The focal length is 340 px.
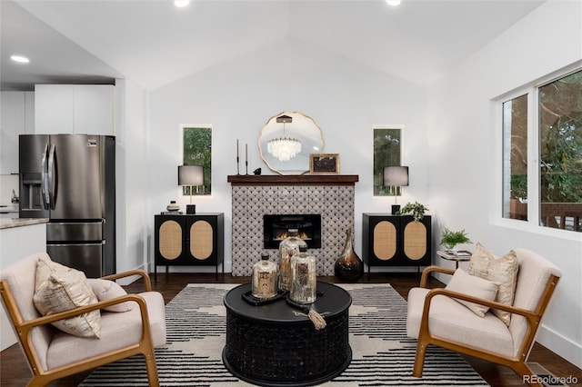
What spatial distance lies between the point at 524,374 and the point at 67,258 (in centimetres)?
451

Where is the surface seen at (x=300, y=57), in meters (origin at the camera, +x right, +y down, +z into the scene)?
(0.14, -2.06, 5.07)

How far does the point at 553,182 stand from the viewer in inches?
112

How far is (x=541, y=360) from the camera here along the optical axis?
2465 mm

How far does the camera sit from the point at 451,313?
218cm

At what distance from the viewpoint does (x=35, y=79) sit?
4.29 metres

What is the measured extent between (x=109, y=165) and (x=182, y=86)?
1.63 meters

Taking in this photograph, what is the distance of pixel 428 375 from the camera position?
2.21 metres

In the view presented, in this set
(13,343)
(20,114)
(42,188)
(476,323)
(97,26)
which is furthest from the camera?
(20,114)

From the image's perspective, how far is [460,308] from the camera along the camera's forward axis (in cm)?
229

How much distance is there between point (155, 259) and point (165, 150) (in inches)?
63.5

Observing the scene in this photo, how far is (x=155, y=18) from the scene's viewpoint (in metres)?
3.40

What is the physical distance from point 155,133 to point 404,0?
3717 mm

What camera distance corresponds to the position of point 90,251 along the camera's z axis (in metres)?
4.04

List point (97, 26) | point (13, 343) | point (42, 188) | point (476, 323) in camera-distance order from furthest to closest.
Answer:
point (42, 188) > point (97, 26) > point (13, 343) > point (476, 323)

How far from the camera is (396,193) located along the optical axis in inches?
201

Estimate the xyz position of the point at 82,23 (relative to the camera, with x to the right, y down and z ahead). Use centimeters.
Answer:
(-193, -158, 310)

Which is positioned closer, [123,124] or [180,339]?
[180,339]

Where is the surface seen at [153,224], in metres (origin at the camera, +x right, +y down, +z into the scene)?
(-2.08, 0.47, 5.06)

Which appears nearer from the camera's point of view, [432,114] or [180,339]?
[180,339]

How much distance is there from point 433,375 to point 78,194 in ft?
13.4

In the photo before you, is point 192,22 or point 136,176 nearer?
point 192,22

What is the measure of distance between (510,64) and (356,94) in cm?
223
